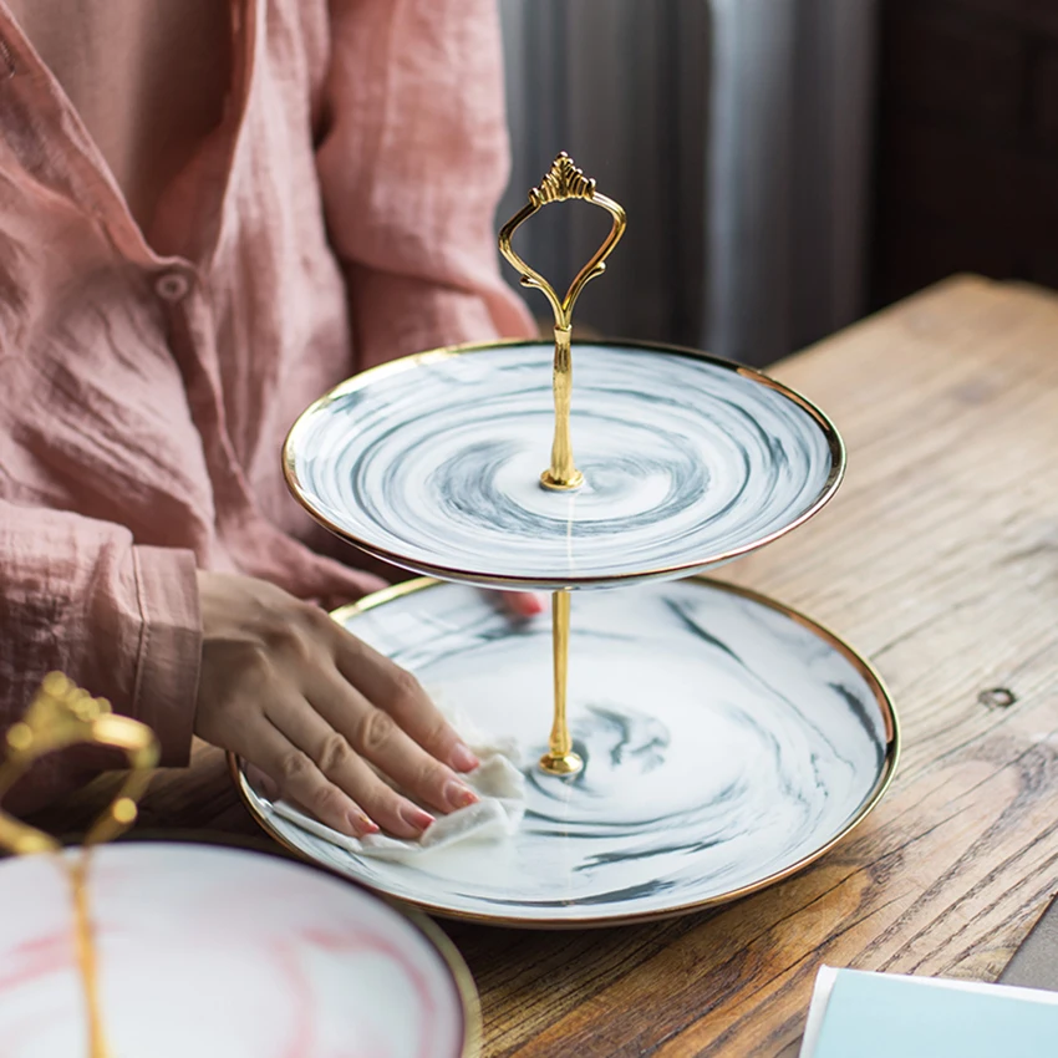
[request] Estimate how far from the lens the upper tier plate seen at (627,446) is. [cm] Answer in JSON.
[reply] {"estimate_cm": 85.6}
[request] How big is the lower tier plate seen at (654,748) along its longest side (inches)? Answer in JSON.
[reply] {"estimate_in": 10.0}
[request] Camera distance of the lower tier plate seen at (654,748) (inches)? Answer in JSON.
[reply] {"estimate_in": 35.7}
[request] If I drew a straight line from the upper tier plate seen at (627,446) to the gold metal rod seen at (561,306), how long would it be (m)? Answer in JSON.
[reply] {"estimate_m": 0.057}
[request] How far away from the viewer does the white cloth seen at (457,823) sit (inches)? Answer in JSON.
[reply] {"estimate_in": 33.6}
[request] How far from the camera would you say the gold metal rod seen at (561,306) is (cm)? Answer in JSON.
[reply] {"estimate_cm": 84.2}
